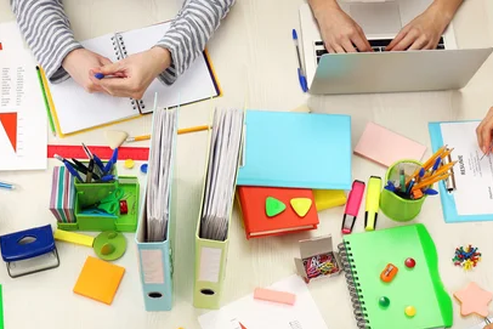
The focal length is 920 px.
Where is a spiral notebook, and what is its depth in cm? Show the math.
Position in the image: (122, 109)
Edges: (49, 105), (209, 63)
Size in pixels = sqrt((209 - 49)^2 + (105 - 63)^2) = 165 px
Real size ≈ 33.7 cm
Depth = focal length * real size / size in pixels = 920 * 33.7 / 165 = 187.9 cm
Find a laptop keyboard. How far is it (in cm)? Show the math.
Position in the image: (372, 41)
Edges: (315, 49), (445, 43)
Size in pixels = sqrt((445 - 315)^2 + (49 - 43)^2) = 130 px
Real size ≈ 27.1 cm
Depth = focal length * real size / size in pixels = 920 * 27.1 / 130 = 191.8 cm
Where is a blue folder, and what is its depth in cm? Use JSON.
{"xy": [451, 200], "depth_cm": 181.4}
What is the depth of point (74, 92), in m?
1.86
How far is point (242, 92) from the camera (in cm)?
189.3
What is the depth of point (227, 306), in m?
1.73
